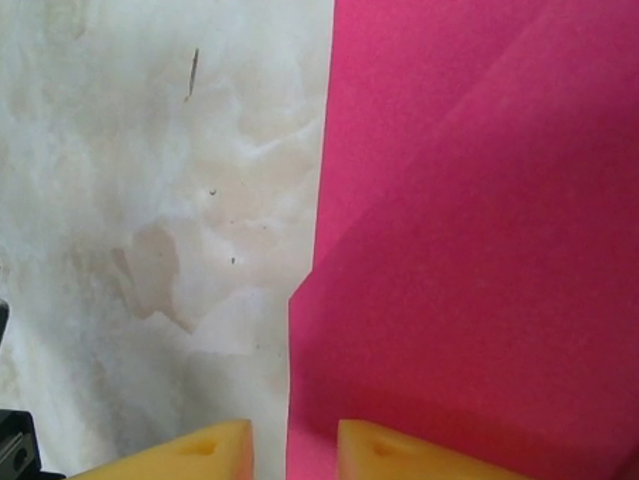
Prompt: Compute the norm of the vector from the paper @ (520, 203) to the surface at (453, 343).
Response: 2.2 centimetres

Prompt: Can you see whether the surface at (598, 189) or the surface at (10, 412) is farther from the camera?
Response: the surface at (10, 412)

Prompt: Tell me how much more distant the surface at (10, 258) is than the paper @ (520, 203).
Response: 17.7 centimetres

